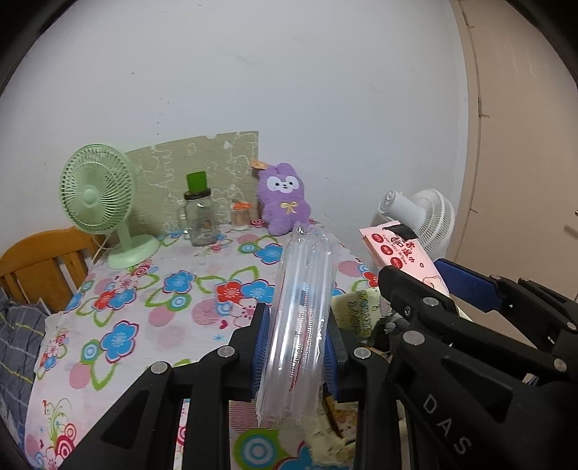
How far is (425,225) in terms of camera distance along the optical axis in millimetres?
661

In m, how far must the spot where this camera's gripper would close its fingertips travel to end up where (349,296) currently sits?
0.120

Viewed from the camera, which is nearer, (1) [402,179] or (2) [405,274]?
(2) [405,274]

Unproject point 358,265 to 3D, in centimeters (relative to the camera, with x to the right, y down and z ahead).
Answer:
(14.6, 2.8, 46.6)

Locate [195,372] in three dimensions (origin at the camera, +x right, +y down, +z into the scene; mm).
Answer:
(-36, 45, 69)

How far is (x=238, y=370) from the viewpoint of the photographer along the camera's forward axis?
0.071 meters

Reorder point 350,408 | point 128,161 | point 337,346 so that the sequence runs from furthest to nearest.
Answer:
1. point 128,161
2. point 350,408
3. point 337,346

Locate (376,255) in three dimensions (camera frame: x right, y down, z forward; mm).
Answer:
(52, 1, 128)

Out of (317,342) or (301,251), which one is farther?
(301,251)

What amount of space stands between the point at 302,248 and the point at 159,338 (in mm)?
303

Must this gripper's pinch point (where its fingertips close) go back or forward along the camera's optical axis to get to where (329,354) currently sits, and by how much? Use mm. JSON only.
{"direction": "back", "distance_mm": 47}

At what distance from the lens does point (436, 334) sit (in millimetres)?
62

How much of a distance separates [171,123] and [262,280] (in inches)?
20.54

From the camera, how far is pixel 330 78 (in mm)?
555

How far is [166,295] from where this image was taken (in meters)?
0.380

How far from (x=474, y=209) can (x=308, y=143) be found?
0.919 meters

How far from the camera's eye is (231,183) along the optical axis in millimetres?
643

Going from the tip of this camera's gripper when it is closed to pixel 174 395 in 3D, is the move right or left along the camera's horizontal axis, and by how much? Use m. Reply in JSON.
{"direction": "left", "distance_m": 0.041}

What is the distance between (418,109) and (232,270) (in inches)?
37.38

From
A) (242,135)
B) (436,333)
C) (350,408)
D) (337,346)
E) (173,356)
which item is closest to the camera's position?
(436,333)

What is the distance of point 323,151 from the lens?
677 millimetres

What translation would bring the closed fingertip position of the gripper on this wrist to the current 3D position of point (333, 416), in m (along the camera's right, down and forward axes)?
(0.041, 0.124, 0.041)

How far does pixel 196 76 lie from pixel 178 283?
0.573m

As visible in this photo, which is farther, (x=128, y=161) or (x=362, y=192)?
(x=362, y=192)

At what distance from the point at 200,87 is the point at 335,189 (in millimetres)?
567

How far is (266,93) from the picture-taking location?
0.534 metres

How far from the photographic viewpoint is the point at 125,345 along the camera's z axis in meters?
0.264
